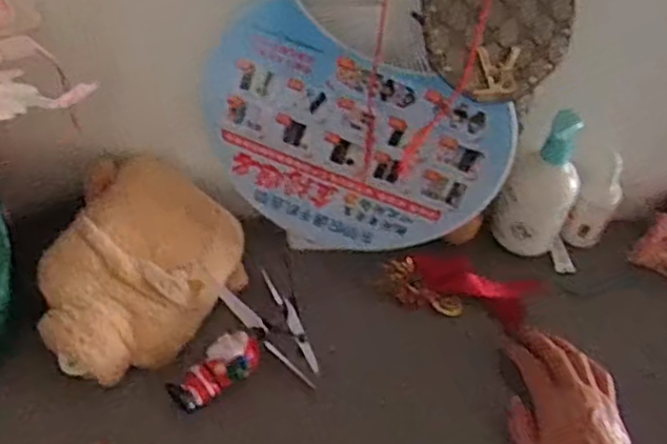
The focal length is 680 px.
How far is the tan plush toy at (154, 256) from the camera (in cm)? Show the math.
Edge pixels: (113, 158), (112, 386)
True span ≈ 20.5 cm
Span in pixels = √((113 − 112)² + (386 − 158)²) = 228 px
Depth = focal length × true span ÷ span in pixels = 680 × 20.5 ÷ 228 = 61.1 cm
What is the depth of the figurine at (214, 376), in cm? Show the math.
Edge pixels: (178, 406), (258, 335)
True span ≈ 8.9 cm
Span in pixels = √((258 − 178)² + (406 − 335)²) = 107 px
Depth = focal length × true span ÷ span in pixels = 680 × 8.9 ÷ 107 = 56.6 cm
